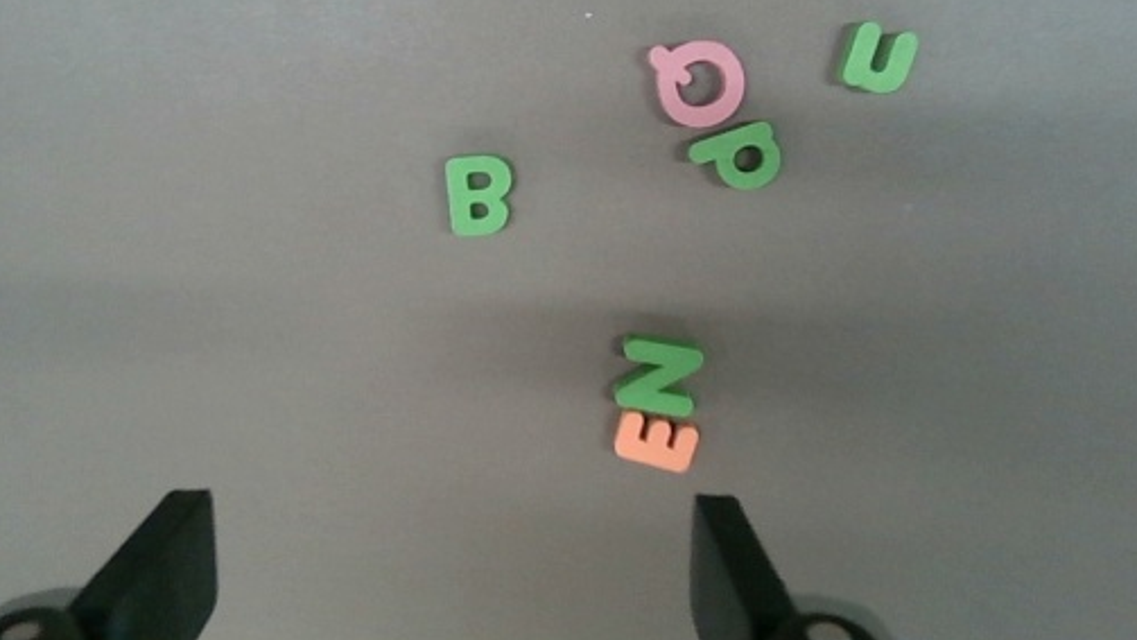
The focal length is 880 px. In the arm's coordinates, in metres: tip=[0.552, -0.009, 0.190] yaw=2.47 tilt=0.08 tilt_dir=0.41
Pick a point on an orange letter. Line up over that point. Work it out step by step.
Orange letter: pixel (643, 444)
Spot straight below the gripper: (498, 295)
Gap right in the picture ~ 0.058 m
Gap up in the picture ~ -0.062 m
Picture right, in the arm's axes = (cos(yaw), sin(yaw)) = (cos(2.47), sin(2.47)) = (-0.783, 0.622)
Picture up, in the arm's axes = (-sin(yaw), cos(yaw)) = (-0.622, -0.783)
Move = gap right * picture right + gap up * picture up = 0.058 * (-0.783, 0.622) + (-0.062) * (-0.622, -0.783) = (-0.007, 0.085) m
Target = tip + move = (0.552, -0.009) + (-0.007, 0.085) = (0.545, 0.076) m
Length of the move = sqrt((-0.007)**2 + 0.085**2) = 0.085 m
Already lined up (within 0.02 m)? 0.085 >= 0.02, so no
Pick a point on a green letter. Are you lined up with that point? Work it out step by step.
Green letter: pixel (478, 202)
Spot straight below the gripper: (498, 295)
Gap right in the picture ~ -0.008 m
Gap up in the picture ~ 0.039 m
Picture right, in the arm's axes = (cos(yaw), sin(yaw)) = (cos(2.47), sin(2.47)) = (-0.783, 0.622)
Picture up, in the arm's axes = (-sin(yaw), cos(yaw)) = (-0.622, -0.783)
Move = gap right * picture right + gap up * picture up = -0.008 * (-0.783, 0.622) + 0.039 * (-0.622, -0.783) = (-0.018, -0.036) m
Target = tip + move = (0.552, -0.009) + (-0.018, -0.036) = (0.534, -0.045) m
Length of the move = sqrt((-0.018)**2 + (-0.036)**2) = 0.040 m
Lined up (within 0.02 m)? 0.040 >= 0.02, so no
